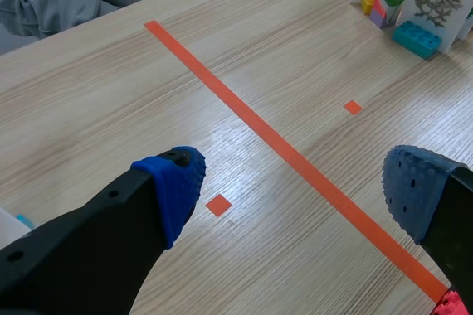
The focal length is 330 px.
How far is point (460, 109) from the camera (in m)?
0.44
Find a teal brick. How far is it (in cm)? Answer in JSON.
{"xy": [417, 36], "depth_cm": 49.3}
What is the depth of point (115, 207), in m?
0.08
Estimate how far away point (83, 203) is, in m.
0.34
